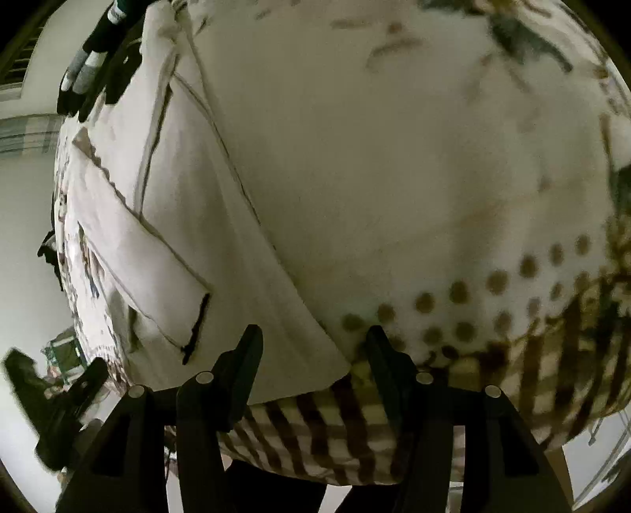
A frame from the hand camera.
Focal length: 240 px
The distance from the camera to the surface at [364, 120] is 8 centimetres.
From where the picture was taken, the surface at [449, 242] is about 8 centimetres away.
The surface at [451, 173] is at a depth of 7 centimetres.
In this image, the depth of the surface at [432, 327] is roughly 9 centimetres.
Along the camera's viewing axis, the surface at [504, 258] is 7 centimetres out.
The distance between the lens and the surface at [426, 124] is 7 centimetres.
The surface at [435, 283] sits 9 centimetres from the camera.
